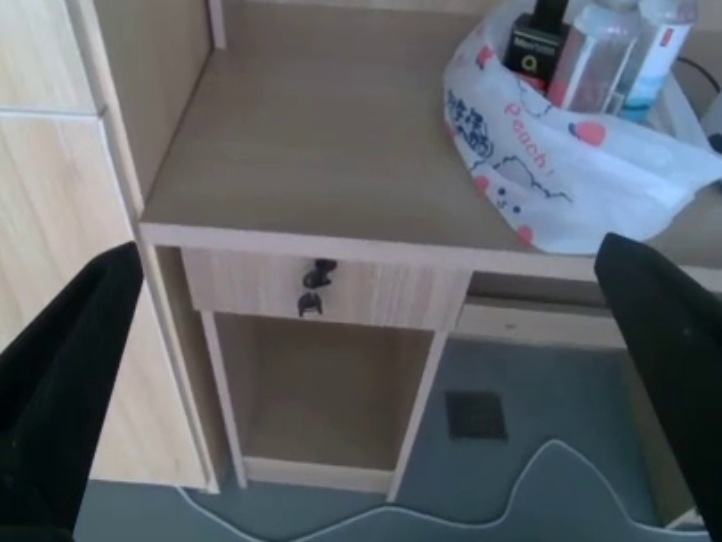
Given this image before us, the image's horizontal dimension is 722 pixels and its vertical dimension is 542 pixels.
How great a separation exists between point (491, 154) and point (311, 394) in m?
0.586

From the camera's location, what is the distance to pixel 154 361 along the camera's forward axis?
0.659 m

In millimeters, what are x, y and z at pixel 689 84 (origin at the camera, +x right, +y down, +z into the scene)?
(376, -214, 719)

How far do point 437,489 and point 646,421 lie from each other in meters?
0.412

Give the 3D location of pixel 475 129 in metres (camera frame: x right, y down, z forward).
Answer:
(0.104, -0.129, 0.557)

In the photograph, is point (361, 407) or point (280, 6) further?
point (361, 407)

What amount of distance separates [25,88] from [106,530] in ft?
2.557

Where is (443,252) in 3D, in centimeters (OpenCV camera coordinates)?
(7.0, -1.5, 51.7)

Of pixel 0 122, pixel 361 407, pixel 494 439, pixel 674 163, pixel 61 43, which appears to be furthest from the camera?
pixel 494 439

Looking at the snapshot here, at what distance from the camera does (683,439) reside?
103 mm

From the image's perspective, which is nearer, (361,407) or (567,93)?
(567,93)

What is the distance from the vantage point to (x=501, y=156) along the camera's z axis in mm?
533

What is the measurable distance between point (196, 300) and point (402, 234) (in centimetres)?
22.5

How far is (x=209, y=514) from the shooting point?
0.960 m

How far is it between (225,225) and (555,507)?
2.717ft

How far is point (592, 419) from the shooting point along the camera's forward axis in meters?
1.142

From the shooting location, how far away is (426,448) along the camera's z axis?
107.5 cm

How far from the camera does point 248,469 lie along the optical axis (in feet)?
3.165

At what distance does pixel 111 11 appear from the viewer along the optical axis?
1.366 ft

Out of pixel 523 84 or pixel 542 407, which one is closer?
pixel 523 84

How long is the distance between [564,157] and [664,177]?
0.243 feet

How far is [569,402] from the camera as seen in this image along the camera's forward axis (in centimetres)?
116.0

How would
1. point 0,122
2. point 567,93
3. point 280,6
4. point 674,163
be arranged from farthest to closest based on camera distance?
point 280,6 > point 567,93 > point 674,163 > point 0,122
